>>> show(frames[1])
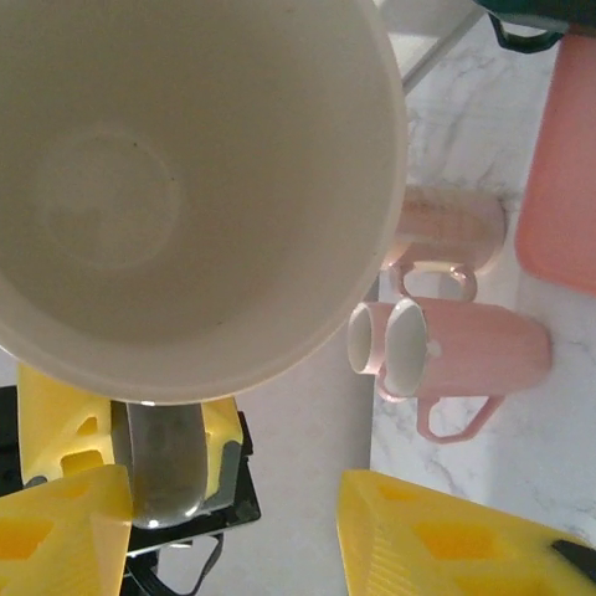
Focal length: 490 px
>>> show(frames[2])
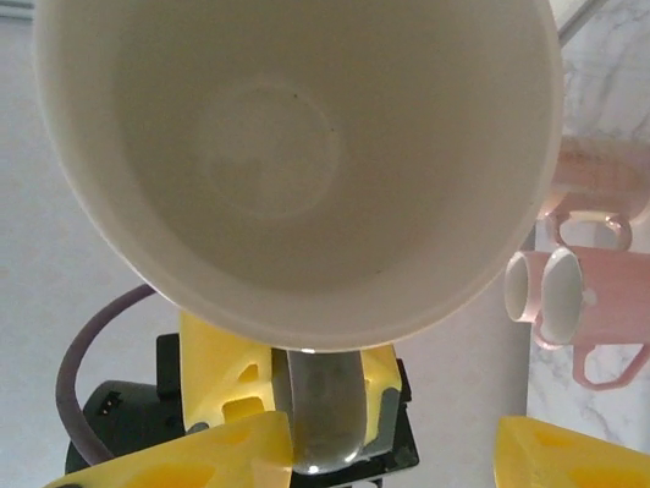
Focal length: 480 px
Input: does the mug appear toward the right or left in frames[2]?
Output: Right.
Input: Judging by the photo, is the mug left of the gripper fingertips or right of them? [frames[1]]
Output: Right.
